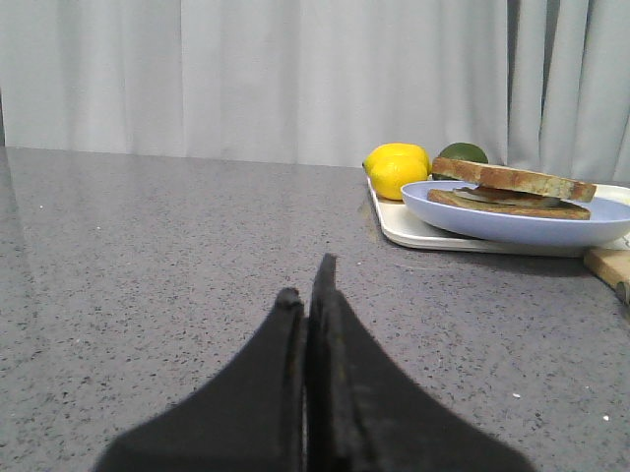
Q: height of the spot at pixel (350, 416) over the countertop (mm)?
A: 124 mm.
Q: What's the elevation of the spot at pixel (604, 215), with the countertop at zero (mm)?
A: 28 mm.
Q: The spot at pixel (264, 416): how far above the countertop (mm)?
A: 126 mm.
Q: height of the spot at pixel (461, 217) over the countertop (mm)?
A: 43 mm.
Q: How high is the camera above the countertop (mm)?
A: 170 mm.
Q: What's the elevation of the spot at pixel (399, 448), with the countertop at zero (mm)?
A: 127 mm.
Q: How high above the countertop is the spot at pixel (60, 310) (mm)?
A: 0 mm.
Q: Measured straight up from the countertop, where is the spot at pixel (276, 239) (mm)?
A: 0 mm.
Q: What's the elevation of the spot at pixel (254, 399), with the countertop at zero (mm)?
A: 125 mm.
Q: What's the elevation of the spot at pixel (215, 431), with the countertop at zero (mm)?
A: 127 mm.
